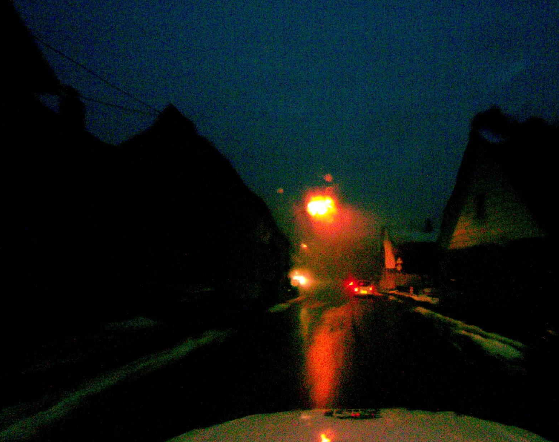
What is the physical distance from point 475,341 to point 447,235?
330 inches

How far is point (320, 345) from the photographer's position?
7.38 metres

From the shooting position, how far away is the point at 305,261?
43.5 metres

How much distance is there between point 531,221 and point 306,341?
7.47m

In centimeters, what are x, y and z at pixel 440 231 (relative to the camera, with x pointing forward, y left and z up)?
(1519, -734, -37)

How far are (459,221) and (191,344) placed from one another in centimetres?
1145

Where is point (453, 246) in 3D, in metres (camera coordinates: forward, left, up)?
(14.05, -7.44, -0.97)

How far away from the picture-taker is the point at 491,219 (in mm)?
11411

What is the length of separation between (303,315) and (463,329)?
34.9m

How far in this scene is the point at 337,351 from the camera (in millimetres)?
6735

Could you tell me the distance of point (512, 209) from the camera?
10240 millimetres

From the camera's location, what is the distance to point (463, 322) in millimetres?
10115

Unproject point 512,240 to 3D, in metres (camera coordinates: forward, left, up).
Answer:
(10.10, -7.42, -0.50)

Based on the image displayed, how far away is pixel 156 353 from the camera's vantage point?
667 centimetres

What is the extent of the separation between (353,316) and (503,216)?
6.59 m

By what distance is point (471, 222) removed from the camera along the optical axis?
1267 cm

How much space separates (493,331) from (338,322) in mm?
5096

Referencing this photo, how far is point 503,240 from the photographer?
10.5m
